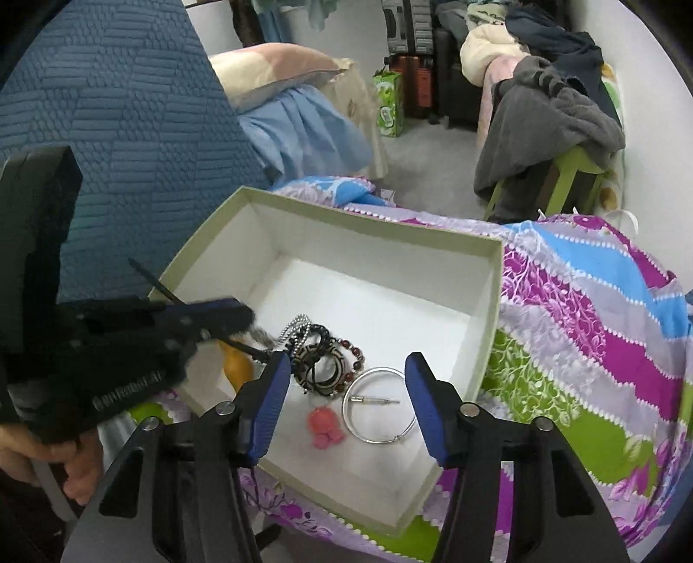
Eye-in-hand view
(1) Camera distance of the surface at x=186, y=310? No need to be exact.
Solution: 13 centimeters.
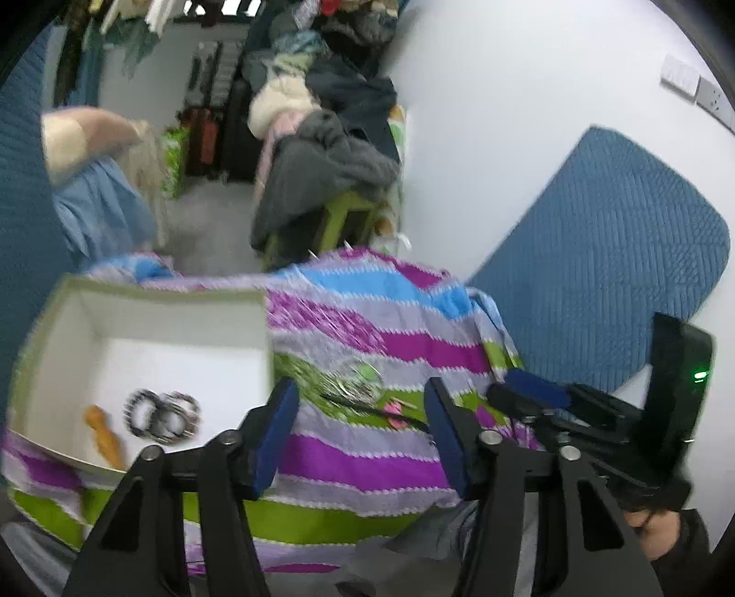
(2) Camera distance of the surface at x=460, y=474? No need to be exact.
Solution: 7 centimeters.
